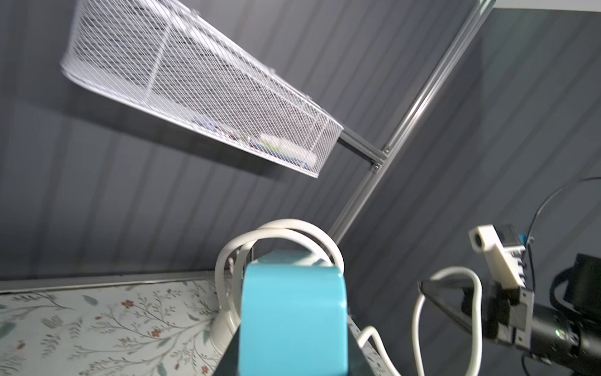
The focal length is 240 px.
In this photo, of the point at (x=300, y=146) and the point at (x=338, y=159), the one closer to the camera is the point at (x=300, y=146).
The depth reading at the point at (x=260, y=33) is 417 mm.
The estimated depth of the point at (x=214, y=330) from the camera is 454 mm.
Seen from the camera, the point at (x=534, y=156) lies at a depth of 597 mm.
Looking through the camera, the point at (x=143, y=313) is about 426 mm away.
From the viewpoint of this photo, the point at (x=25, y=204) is 342 mm away.
